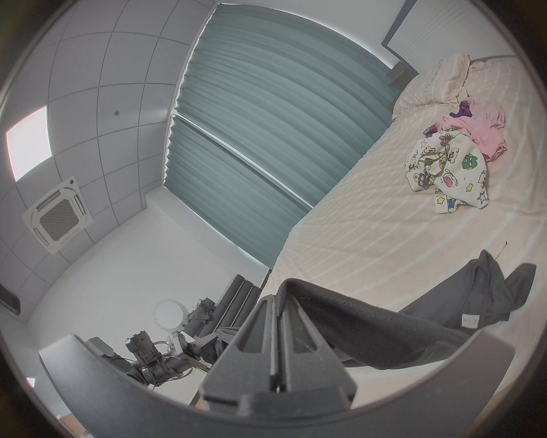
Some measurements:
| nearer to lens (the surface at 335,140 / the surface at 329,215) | the surface at 329,215 |
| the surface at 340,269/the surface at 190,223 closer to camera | the surface at 340,269 |
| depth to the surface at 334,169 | 153.7 cm |
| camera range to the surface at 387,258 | 35.2 cm |
